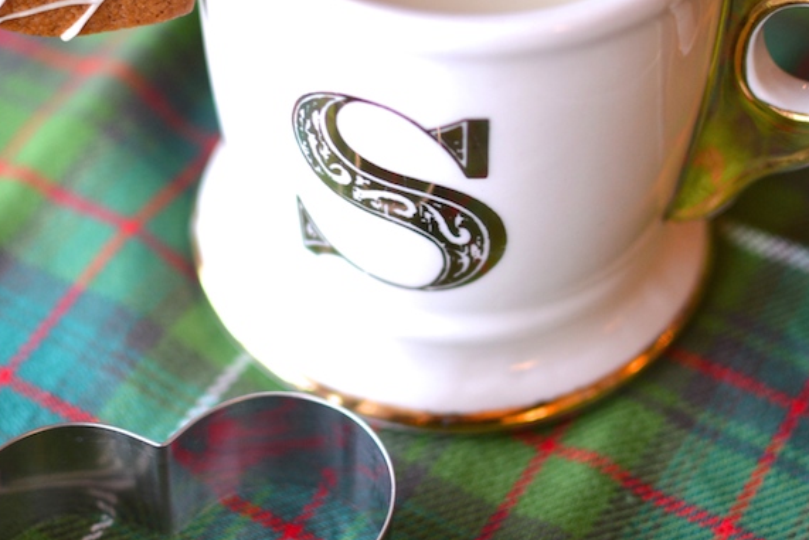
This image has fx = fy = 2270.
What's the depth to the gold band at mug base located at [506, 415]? 14.8 inches
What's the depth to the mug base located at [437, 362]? 14.8 inches
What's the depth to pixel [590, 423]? 15.0 inches
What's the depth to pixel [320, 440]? 14.3 inches
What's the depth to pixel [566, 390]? 14.9 inches
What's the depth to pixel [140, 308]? 15.5 inches
